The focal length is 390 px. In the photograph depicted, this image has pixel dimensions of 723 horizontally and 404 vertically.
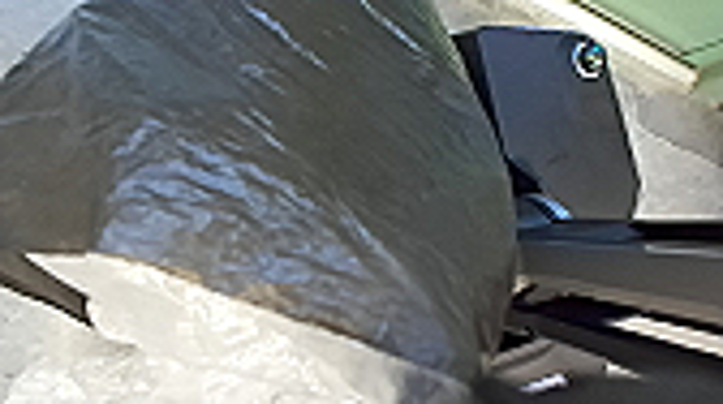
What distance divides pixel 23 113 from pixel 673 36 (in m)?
1.43

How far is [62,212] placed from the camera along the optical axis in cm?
13.5

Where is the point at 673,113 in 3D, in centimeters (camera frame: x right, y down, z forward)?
(88.0, -25.0, 109.8)

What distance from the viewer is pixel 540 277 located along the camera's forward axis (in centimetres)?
25.1

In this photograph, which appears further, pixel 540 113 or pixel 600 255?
pixel 540 113

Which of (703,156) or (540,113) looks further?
(703,156)

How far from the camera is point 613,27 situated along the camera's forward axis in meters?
1.02

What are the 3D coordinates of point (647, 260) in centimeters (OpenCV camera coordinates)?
(14.1, 2.9, 19.2)

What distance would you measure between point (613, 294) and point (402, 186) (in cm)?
13.3

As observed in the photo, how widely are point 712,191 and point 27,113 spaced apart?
1509 millimetres

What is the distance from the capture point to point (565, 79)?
1.848ft

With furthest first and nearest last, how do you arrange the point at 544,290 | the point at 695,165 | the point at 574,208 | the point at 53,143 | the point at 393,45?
the point at 695,165 → the point at 574,208 → the point at 544,290 → the point at 393,45 → the point at 53,143

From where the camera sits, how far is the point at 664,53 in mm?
1088

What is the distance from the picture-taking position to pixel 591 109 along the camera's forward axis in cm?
57.0

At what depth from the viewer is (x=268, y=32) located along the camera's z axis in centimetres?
18.3

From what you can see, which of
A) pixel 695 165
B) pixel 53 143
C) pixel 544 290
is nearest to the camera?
pixel 53 143

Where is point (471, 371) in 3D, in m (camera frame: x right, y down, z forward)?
(0.042, 0.065, 0.150)

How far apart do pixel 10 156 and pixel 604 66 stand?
2.266 feet

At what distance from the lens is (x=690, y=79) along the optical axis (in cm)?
112.5

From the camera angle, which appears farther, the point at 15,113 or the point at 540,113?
the point at 540,113

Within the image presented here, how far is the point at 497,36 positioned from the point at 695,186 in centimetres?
96.4

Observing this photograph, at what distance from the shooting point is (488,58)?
21.01 inches
